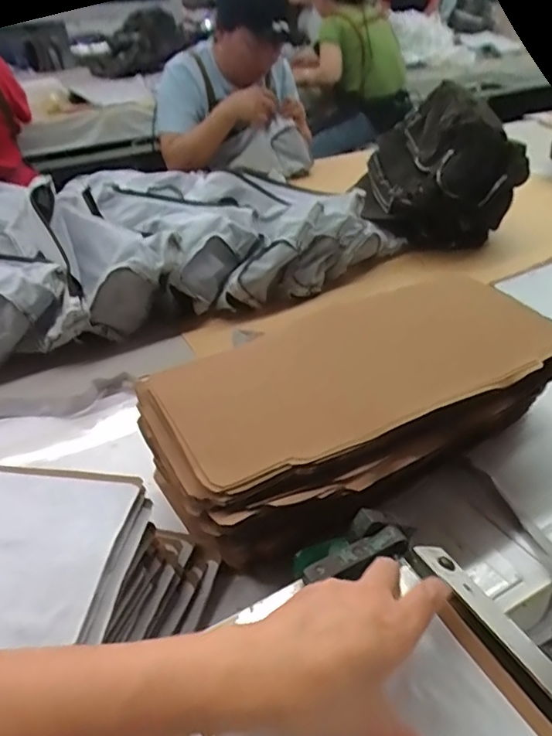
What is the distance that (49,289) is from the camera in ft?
2.554

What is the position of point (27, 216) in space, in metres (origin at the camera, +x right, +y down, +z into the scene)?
(-0.405, -0.247, 0.910)

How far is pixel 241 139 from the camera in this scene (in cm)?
142.9

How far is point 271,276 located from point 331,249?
0.125 meters

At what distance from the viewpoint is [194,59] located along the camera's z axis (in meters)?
1.467

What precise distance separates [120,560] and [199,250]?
1.799ft

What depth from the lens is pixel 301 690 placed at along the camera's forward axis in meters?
0.256

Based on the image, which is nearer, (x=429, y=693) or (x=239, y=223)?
(x=429, y=693)

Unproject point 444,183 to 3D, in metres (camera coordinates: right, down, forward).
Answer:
(0.308, -0.337, 1.023)

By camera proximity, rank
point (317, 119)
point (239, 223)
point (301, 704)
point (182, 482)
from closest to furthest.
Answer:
point (301, 704), point (182, 482), point (239, 223), point (317, 119)

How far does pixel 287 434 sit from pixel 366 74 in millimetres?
2255

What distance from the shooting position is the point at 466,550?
1.806 ft

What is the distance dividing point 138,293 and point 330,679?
677mm

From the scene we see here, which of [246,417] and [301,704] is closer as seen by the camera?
[301,704]

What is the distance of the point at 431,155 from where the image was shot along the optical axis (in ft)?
3.438

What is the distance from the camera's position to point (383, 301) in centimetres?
57.7

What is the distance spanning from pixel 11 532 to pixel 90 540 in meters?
0.069

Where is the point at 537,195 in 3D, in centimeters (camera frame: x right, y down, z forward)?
(62.7, -41.2, 133.9)

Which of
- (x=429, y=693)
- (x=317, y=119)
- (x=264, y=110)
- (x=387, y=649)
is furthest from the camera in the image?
(x=317, y=119)

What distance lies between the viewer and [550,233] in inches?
47.35

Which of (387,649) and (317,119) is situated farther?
(317,119)

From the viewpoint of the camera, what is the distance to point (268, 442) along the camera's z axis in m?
0.459

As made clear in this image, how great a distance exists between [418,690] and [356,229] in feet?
2.583
